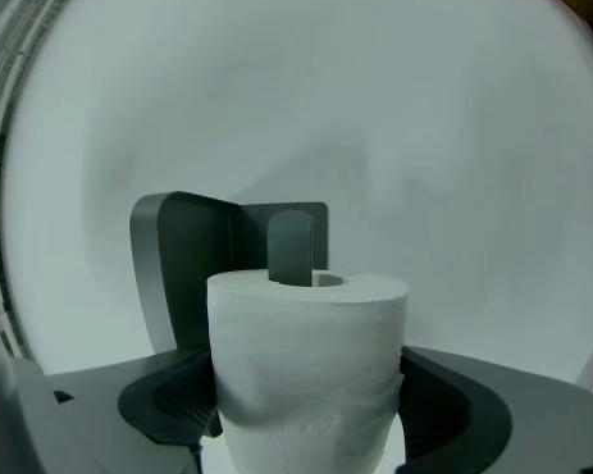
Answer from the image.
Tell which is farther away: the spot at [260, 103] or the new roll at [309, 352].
The spot at [260, 103].
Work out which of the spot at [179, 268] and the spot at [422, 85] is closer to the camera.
The spot at [179, 268].
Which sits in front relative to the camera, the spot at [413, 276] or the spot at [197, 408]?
The spot at [197, 408].
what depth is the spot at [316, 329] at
51 millimetres.
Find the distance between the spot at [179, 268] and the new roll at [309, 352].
86 millimetres.
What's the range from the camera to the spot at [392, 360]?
56 millimetres.
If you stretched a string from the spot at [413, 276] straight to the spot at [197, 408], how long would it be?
173 millimetres.
